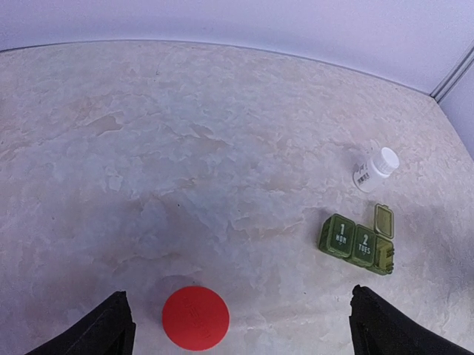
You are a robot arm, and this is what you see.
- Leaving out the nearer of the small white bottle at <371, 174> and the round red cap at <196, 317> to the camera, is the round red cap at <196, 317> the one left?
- No
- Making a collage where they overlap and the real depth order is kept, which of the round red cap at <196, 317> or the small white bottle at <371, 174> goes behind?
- The small white bottle
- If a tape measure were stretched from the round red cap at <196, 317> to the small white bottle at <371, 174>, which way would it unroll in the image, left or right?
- Right
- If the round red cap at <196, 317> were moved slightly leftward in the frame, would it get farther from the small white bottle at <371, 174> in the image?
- Yes
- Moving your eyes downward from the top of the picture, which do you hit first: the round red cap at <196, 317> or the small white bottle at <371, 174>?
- The small white bottle
